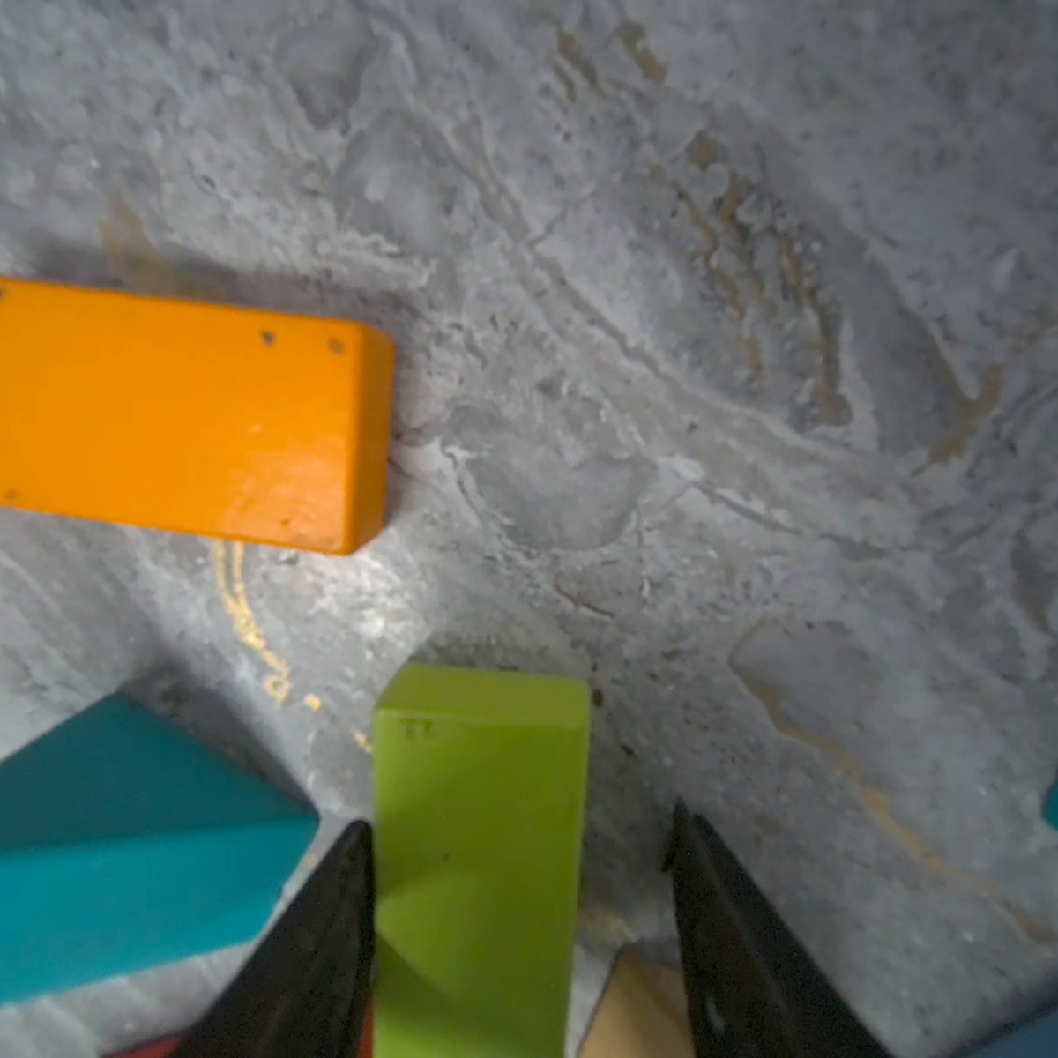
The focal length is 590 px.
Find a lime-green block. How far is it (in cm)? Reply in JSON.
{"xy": [478, 804], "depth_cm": 7.7}
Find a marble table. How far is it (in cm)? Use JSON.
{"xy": [808, 368], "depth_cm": 8.4}
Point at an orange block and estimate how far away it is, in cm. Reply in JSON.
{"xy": [156, 412], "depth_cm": 7.8}
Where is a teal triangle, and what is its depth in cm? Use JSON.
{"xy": [59, 853], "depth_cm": 7.4}
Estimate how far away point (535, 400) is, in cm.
8.6
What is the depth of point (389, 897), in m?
0.080
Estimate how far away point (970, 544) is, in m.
0.086
